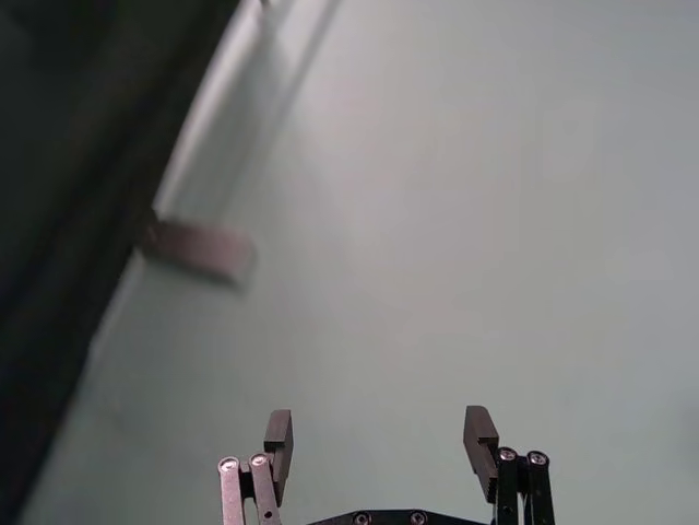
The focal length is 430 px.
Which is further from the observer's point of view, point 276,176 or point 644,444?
point 276,176

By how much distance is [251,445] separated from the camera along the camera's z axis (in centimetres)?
70.2

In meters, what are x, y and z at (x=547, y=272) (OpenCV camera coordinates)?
(0.312, 0.015, 0.671)

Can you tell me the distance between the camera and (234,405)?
0.734 metres

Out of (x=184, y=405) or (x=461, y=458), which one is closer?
(x=461, y=458)

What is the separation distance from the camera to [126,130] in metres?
0.875

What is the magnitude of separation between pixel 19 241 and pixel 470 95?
86.5 centimetres

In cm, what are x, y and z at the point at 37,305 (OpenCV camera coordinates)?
(-56.9, 7.7, 77.9)

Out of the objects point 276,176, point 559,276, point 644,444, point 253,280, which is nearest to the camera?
point 644,444

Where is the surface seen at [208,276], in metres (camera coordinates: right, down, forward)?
(-0.272, 0.025, 0.832)

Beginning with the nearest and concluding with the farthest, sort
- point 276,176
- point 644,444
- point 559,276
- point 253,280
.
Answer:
point 644,444 < point 559,276 < point 253,280 < point 276,176

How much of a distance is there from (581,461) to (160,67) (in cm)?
106.1

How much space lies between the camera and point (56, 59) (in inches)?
30.26

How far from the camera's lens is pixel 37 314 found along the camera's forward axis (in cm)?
78.0

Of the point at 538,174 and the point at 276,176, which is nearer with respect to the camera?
the point at 538,174

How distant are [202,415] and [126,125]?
0.596 meters

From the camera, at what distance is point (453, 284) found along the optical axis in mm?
707

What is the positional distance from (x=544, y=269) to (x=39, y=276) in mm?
878

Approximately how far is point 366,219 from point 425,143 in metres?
0.185

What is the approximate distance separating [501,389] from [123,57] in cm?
93.9

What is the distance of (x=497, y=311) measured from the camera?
673 mm

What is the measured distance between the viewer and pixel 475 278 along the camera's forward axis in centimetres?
70.0

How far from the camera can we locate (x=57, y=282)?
0.796m
